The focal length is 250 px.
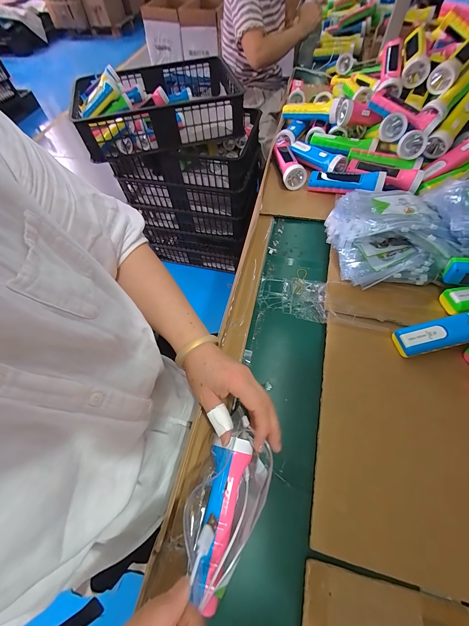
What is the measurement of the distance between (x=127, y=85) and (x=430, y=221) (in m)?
1.221

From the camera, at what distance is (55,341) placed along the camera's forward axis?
0.197m

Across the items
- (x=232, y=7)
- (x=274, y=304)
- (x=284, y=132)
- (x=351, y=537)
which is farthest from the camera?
(x=232, y=7)

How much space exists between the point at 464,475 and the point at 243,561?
296 mm

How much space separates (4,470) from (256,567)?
29.5 centimetres

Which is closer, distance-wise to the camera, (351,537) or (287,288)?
(351,537)

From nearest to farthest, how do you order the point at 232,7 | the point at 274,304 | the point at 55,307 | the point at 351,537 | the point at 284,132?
1. the point at 55,307
2. the point at 351,537
3. the point at 274,304
4. the point at 284,132
5. the point at 232,7

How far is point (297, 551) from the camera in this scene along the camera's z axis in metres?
0.288

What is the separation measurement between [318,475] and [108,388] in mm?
276

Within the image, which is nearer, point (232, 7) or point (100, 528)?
point (100, 528)

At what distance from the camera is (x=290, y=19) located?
117.7 centimetres

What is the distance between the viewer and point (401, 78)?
0.546 metres

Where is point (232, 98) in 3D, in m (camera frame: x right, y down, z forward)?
(-0.007, -0.746, 0.855)

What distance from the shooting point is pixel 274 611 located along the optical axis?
26.7 centimetres

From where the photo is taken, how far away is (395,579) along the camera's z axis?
0.268 metres

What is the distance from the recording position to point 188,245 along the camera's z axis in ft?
4.319

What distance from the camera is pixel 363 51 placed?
3.390 ft

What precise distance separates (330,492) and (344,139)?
2.416ft

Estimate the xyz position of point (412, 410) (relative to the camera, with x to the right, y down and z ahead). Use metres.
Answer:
(0.252, 0.138, 0.347)

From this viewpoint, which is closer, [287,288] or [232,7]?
[287,288]

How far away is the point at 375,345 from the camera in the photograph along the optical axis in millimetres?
393

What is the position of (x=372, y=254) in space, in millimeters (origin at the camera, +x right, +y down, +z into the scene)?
(250, -106, 445)

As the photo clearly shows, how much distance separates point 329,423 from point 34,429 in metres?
0.330
